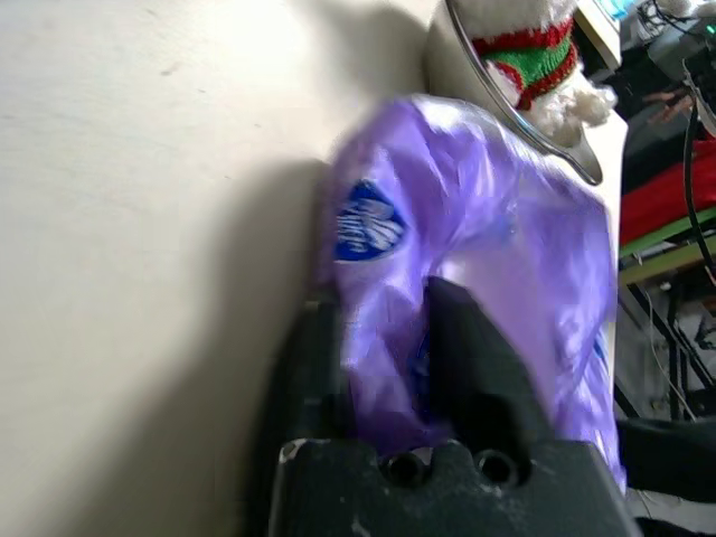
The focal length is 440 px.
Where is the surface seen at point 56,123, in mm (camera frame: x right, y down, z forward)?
(-70, -34, 102)

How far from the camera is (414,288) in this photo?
0.334 ft

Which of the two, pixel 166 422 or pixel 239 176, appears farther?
pixel 239 176

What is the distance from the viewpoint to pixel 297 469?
0.195 ft

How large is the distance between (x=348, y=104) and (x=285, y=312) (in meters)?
0.11

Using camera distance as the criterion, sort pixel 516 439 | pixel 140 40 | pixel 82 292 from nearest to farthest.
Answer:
pixel 516 439
pixel 82 292
pixel 140 40

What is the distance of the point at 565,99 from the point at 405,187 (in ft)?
0.66

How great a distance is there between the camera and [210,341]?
10.7 cm

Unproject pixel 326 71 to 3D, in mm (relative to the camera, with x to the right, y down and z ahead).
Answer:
(-13, -86, 190)

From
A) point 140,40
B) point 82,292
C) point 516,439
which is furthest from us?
point 140,40

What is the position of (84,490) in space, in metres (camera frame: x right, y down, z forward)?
(-0.051, 0.042, 0.082)

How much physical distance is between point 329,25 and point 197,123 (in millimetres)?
113

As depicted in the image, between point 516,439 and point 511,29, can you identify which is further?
point 511,29

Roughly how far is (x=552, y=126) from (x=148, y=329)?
25.1 centimetres

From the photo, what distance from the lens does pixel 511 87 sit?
0.24 metres

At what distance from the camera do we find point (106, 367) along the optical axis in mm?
91

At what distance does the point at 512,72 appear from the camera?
0.786ft

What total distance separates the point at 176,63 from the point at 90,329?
8.7cm

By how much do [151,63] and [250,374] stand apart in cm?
9.4

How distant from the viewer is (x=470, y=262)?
0.437 feet

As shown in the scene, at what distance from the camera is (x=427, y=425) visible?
89mm

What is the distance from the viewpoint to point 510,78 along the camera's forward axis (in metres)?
0.24
